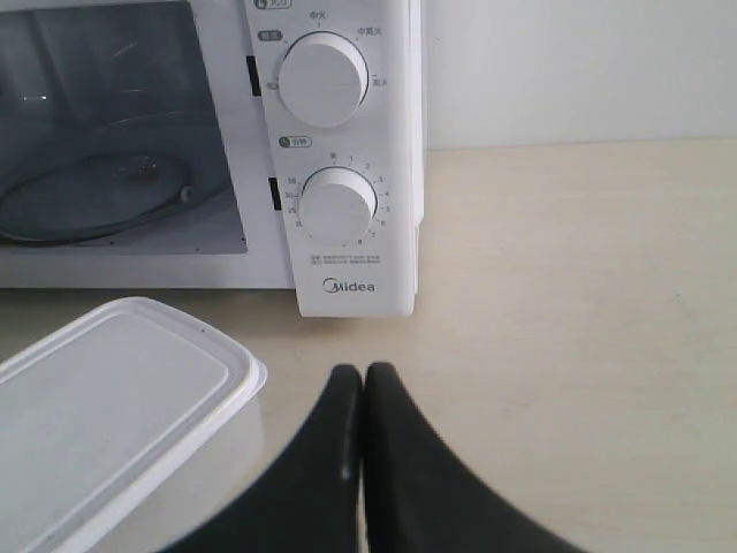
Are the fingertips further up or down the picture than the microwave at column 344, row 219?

Down.

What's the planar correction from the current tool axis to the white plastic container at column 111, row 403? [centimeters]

12.6 cm to the left, 9.9 cm down.

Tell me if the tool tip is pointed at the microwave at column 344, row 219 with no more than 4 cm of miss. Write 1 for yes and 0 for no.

1

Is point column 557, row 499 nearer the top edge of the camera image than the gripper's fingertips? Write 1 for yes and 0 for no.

0.

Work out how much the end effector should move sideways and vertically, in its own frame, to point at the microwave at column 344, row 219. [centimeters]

1.0 cm to the left, 2.7 cm down.

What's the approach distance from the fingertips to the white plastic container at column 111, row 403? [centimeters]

14.1 cm.

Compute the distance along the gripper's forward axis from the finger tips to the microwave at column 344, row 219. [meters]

0.219 m.

